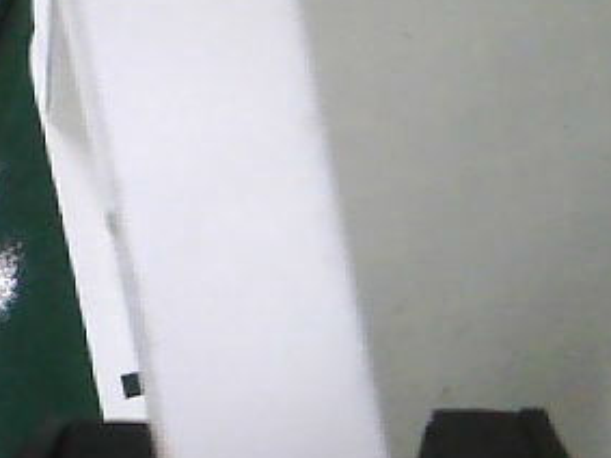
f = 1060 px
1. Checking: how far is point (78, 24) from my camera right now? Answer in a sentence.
Its depth is about 3.3 inches.
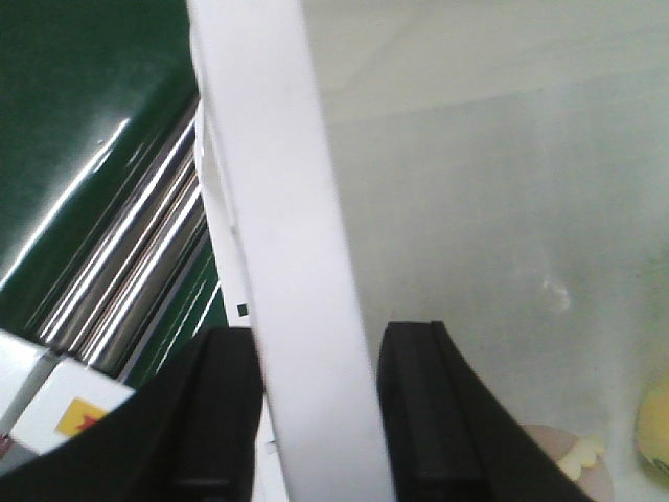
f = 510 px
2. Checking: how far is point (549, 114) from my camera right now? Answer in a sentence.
Its depth is about 13.0 inches.
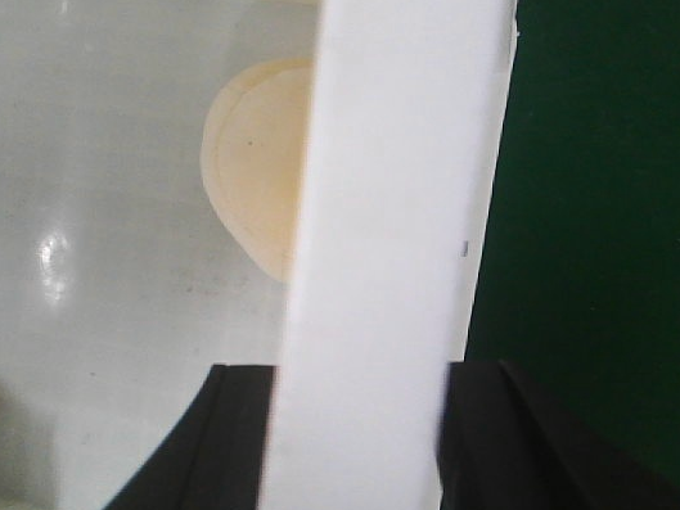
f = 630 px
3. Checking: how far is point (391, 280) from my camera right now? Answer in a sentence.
Its depth is about 3.1 inches.
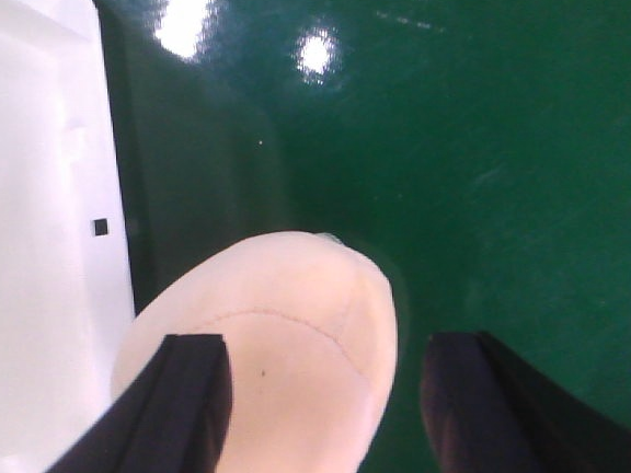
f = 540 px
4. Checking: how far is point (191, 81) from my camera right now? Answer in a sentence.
Its depth is about 8.8 inches.
